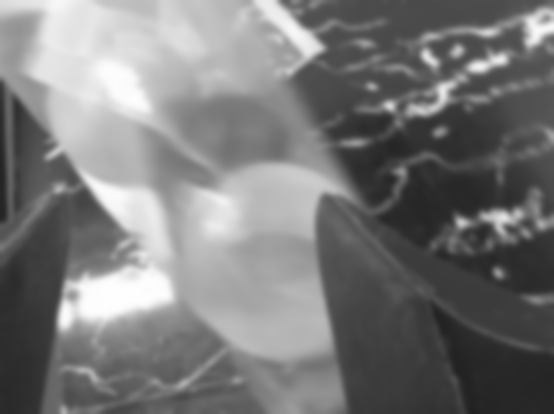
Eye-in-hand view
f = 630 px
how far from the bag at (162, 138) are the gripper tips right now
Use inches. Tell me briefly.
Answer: The bag at (162, 138) is 1.2 inches away.
